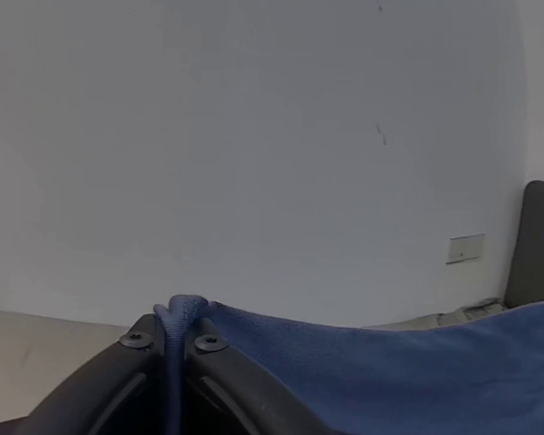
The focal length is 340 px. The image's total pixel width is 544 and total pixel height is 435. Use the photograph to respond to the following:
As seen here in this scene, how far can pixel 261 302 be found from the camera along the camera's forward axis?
1.113 meters

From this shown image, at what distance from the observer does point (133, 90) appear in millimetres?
879

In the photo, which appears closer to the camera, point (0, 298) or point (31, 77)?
point (31, 77)

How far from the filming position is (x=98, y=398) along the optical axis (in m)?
0.061

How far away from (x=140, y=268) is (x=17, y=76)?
750mm

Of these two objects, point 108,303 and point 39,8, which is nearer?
point 39,8

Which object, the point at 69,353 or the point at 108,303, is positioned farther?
the point at 108,303

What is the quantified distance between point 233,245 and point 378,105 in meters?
0.613

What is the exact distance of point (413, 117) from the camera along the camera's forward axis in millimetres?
1024

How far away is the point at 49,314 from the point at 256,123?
0.984 meters

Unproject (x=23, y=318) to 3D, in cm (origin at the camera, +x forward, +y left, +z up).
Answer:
(99.3, 86.3, -41.0)

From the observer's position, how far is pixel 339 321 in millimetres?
1173

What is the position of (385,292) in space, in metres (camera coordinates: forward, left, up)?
(1.171, -0.402, -0.266)

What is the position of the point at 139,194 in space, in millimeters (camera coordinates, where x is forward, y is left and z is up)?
(964, 392, 64)

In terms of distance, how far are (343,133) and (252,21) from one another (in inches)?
16.57

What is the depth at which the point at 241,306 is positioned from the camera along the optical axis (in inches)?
43.59

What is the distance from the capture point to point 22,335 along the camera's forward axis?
910 mm

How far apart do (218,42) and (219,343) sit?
95.9 cm

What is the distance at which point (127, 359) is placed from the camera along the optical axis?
0.077 meters

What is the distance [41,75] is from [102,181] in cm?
39.7

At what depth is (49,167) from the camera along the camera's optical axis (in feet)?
2.953
